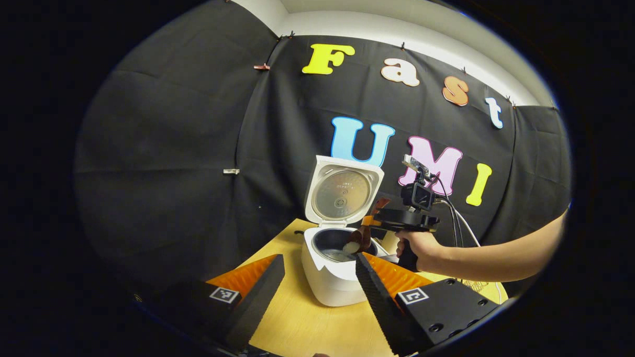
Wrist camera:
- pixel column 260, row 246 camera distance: 38.7 in.
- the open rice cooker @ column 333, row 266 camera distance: 11.8 in.
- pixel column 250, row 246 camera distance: 37.7 in.
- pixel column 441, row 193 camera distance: 29.0 in.
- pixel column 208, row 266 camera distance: 27.7 in.
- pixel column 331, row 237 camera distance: 20.7 in.
